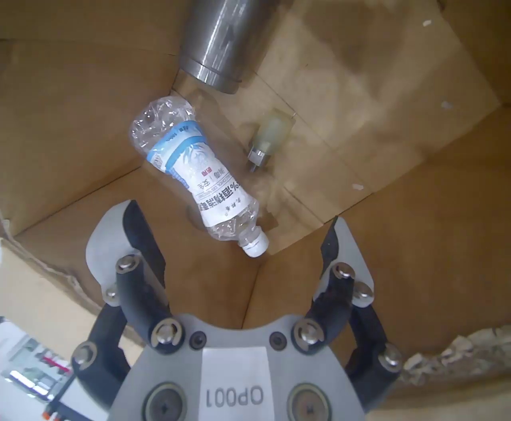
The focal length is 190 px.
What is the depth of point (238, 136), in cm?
19.9
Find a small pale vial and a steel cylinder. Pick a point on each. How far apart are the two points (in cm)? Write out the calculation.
Small pale vial: pixel (272, 133), depth ~ 17.9 cm
Steel cylinder: pixel (223, 40), depth ~ 12.0 cm
Offset in the image plane ~ 5.7 cm
Depth offset = 17.9 - 12.0 = 5.9 cm
Straight-line distance = sqrt(offset in the image plane**2 + depth offset**2) = sqrt(5.7**2 + 5.9**2) = 8.2 cm
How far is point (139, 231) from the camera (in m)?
0.099
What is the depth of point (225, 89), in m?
0.145
